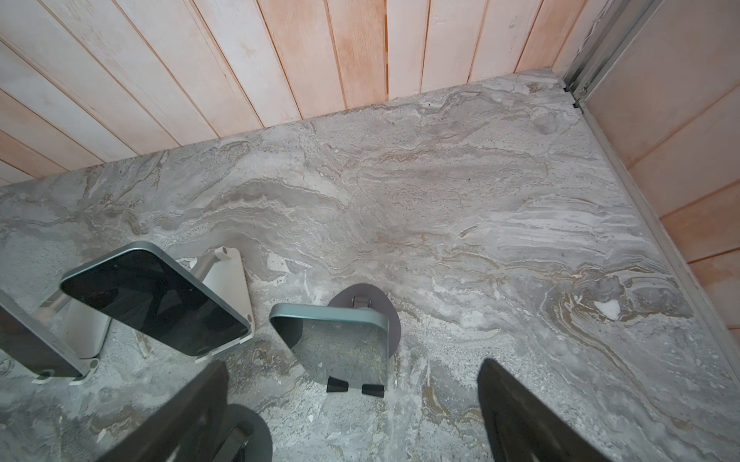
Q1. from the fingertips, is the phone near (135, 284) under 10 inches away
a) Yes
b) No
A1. a)

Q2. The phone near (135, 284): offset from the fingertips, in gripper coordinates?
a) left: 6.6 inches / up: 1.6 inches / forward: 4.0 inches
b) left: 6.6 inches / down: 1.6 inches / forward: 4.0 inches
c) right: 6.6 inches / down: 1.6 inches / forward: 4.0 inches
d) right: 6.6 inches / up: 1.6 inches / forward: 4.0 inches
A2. b)

